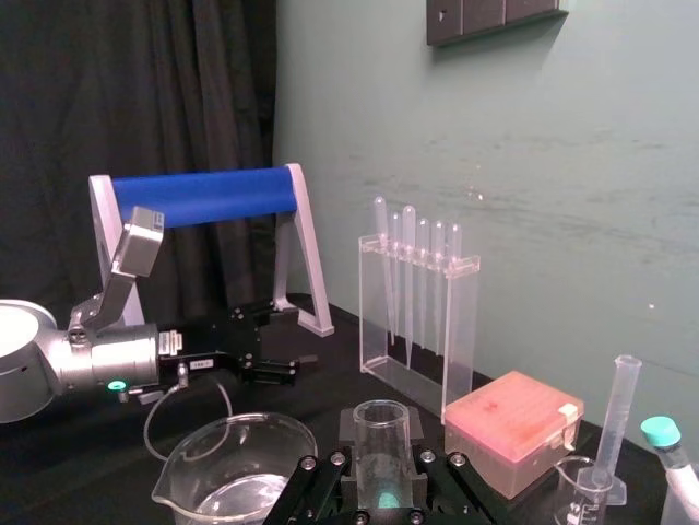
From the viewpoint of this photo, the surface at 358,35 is 40.7 inches away.
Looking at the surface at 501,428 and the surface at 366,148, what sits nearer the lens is the surface at 501,428.
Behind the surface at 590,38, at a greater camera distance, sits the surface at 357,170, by 19.9 inches.
